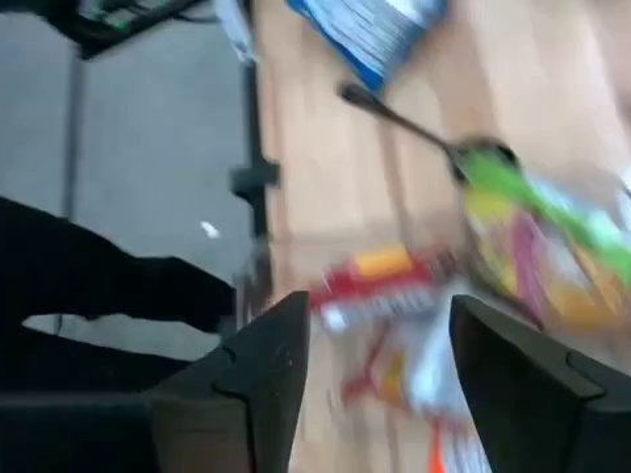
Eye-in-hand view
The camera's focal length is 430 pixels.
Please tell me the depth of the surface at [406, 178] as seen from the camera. about 384 millimetres
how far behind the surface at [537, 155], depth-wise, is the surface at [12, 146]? about 1908 millimetres
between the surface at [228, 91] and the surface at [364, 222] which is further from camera the surface at [228, 91]
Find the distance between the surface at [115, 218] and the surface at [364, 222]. about 1657 millimetres
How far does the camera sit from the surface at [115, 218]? about 1802 millimetres
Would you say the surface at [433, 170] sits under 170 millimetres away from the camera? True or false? false
